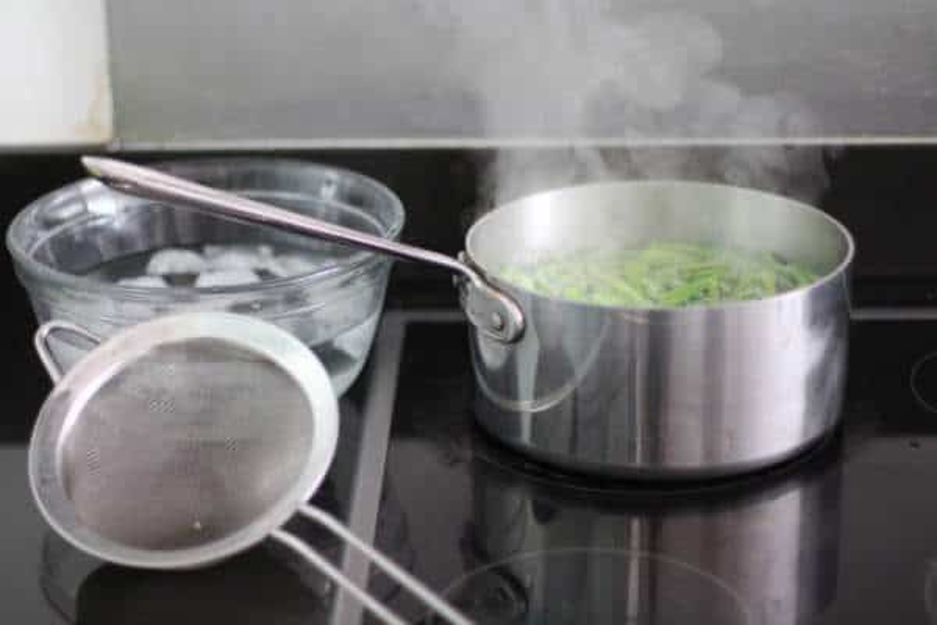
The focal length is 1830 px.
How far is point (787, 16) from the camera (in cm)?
112.8
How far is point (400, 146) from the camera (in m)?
1.163
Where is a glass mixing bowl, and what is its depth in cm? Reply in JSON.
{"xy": [138, 227], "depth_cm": 109.7}
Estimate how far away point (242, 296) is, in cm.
95.4
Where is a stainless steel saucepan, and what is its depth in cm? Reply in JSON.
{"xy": [627, 352], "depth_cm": 90.9}
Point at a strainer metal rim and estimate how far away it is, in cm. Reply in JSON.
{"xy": [125, 353], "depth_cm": 91.6}
